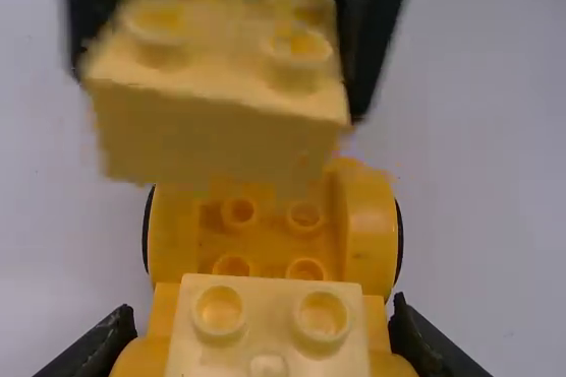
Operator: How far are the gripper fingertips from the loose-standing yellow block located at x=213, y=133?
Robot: About 5.8 centimeters
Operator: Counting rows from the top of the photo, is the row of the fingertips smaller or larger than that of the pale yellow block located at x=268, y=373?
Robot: Smaller
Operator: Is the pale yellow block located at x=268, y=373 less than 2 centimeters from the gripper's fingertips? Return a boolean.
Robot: False
